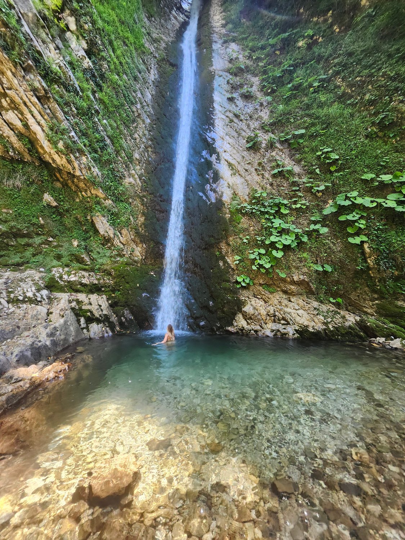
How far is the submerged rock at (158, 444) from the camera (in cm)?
249.6
